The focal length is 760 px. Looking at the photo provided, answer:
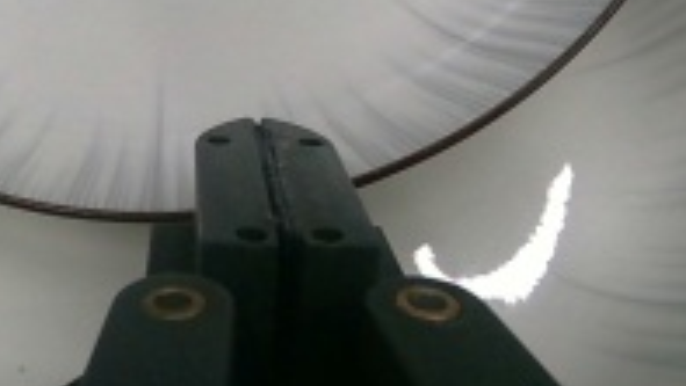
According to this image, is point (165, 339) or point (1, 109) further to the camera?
point (1, 109)

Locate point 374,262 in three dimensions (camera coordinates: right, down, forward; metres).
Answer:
(0.003, 0.007, 0.080)

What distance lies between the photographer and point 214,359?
6.5 centimetres

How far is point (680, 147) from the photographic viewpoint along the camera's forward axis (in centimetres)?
14.3

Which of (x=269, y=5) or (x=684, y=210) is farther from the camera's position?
(x=269, y=5)

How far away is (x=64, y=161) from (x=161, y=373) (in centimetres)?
9.2

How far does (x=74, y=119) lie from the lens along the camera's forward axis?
0.148m

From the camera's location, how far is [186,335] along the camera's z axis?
0.067m

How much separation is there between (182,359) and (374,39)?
0.106 m

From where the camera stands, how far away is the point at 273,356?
84 mm

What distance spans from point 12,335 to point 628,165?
0.386ft

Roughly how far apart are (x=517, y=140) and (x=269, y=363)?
3.38 inches

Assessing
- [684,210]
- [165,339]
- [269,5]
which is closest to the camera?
[165,339]

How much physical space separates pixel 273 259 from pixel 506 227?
0.078 m

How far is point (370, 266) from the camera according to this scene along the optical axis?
80mm

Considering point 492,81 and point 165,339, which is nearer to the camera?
point 165,339

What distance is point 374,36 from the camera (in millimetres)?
158

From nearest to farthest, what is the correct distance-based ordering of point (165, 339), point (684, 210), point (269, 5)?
point (165, 339), point (684, 210), point (269, 5)

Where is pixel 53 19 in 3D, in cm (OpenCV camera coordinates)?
(-6.2, -3.7, 15.3)

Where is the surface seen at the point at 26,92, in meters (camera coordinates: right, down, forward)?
(-0.066, -0.021, 0.148)

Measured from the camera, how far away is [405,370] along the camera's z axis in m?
0.066

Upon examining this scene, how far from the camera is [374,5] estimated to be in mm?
160

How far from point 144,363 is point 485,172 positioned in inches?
3.95
